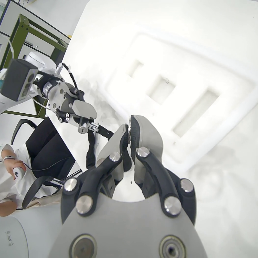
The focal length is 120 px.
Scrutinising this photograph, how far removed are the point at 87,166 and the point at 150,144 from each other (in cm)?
34.4

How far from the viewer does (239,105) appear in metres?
0.163

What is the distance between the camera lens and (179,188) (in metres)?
0.067

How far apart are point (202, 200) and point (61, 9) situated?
12.627 ft

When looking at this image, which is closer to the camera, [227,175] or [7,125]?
[227,175]

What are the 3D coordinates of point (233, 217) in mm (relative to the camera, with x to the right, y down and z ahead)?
(182, 156, 183)

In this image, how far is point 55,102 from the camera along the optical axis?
0.269m

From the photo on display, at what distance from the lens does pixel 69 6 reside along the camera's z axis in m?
2.111

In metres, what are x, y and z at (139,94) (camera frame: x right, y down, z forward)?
(0.023, -0.081, 0.268)

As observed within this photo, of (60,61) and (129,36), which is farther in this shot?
(60,61)

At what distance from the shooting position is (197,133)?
0.642ft

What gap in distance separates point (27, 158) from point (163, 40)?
3.092 feet

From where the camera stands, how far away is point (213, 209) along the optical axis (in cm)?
20.3

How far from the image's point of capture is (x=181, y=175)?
0.237m

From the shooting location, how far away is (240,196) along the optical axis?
0.179m

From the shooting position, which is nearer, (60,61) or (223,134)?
(223,134)

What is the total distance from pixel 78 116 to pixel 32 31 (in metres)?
0.819

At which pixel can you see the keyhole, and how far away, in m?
(81,131), 0.242 m
